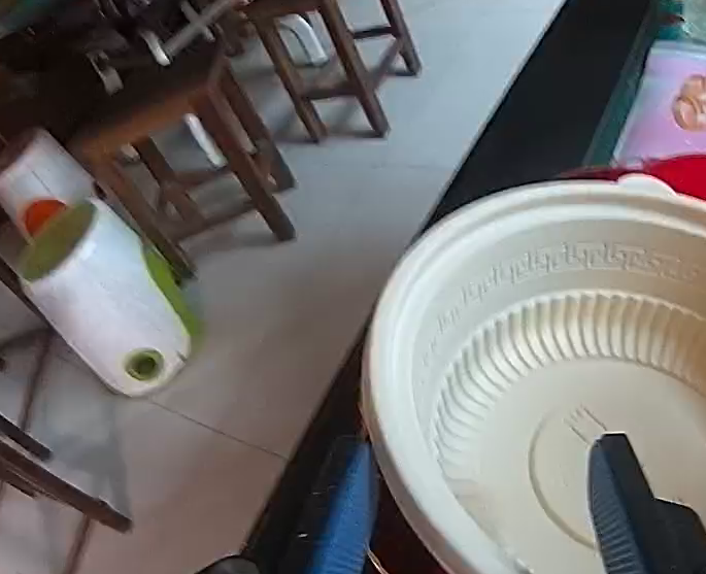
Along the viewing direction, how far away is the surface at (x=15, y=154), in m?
1.912 m
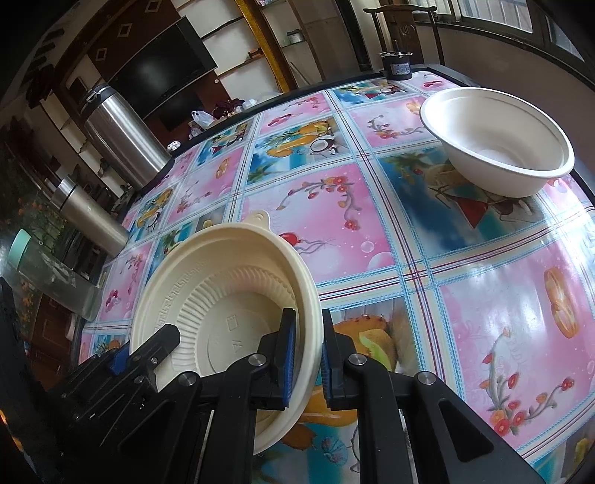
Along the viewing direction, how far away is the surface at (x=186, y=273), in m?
0.158 m
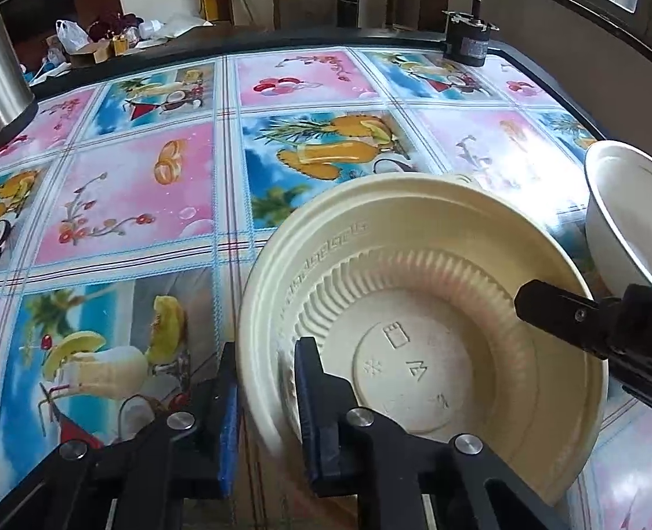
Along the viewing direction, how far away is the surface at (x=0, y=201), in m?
0.207 m
